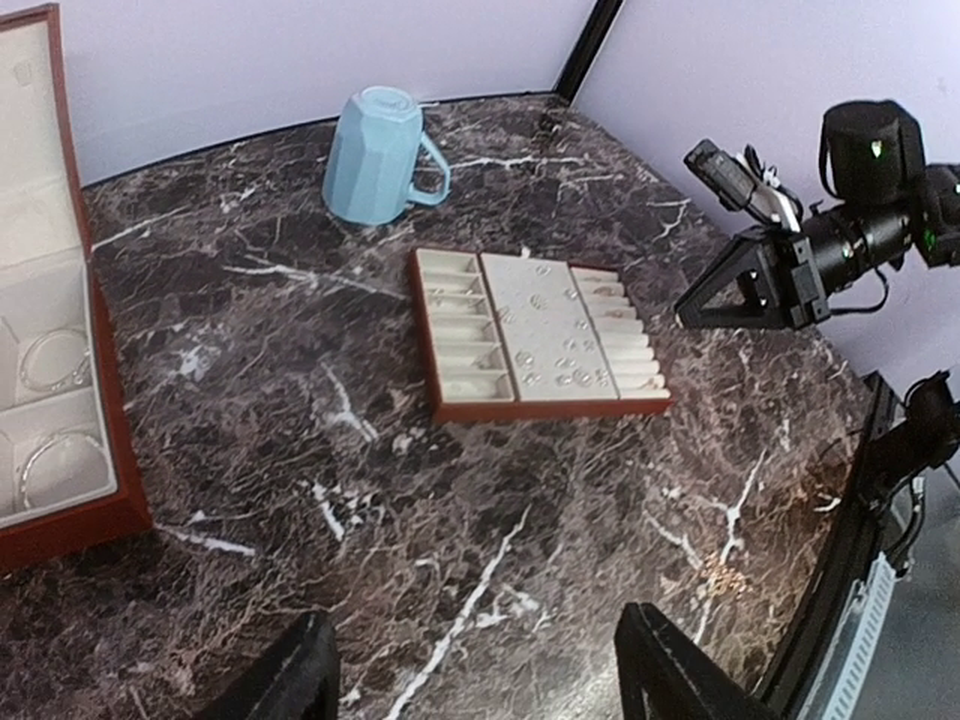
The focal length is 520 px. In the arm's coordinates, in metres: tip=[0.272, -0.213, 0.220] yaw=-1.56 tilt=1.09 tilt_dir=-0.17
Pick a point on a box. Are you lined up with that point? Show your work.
Box: at (71, 503)
Spot straight below the gripper: (362, 670)
Gap right in the picture ≈ -0.163 m
Gap up in the picture ≈ 0.052 m
Picture right, in the arm's axes = (cos(yaw), sin(yaw)) = (cos(-1.56), sin(-1.56)) = (0.011, -1.000)
Picture up, in the arm's axes = (-sin(yaw), cos(yaw)) = (1.000, 0.011)
Move = gap right · picture right + gap up · picture up = -0.163 · (0.011, -1.000) + 0.052 · (1.000, 0.011) = (0.050, 0.164) m
New position = tip + move = (0.272, -0.213) + (0.050, 0.164) = (0.322, -0.049) m
Distance to move = √(0.050² + 0.164²) = 0.171 m
Lined up (within 0.02 m)? 0.171 ≥ 0.02, so no
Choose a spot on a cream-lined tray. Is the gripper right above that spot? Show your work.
Cream-lined tray: at (528, 338)
Spot straight below the gripper: (362, 670)
Gap right in the picture ≈ 0.107 m
Gap up in the picture ≈ 0.246 m
Picture right, in the arm's axes = (cos(yaw), sin(yaw)) = (cos(-1.56), sin(-1.56)) = (0.011, -1.000)
Picture up, in the arm's axes = (-sin(yaw), cos(yaw)) = (1.000, 0.011)
Move = gap right · picture right + gap up · picture up = 0.107 · (0.011, -1.000) + 0.246 · (1.000, 0.011) = (0.247, -0.104) m
New position = tip + move = (0.272, -0.213) + (0.247, -0.104) = (0.519, -0.317) m
Distance to move = √(0.247² + (-0.104)²) = 0.268 m
Lined up (within 0.02 m)? 0.268 ≥ 0.02, so no
